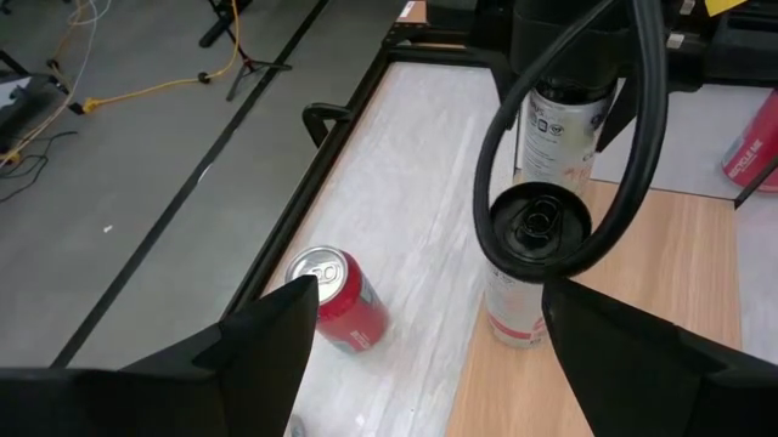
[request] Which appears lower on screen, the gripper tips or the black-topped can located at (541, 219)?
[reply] the gripper tips
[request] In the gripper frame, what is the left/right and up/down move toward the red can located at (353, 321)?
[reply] 4.4 cm left; 13.6 cm down
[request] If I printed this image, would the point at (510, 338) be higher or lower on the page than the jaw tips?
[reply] lower
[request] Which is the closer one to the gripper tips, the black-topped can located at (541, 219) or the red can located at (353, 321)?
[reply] black-topped can
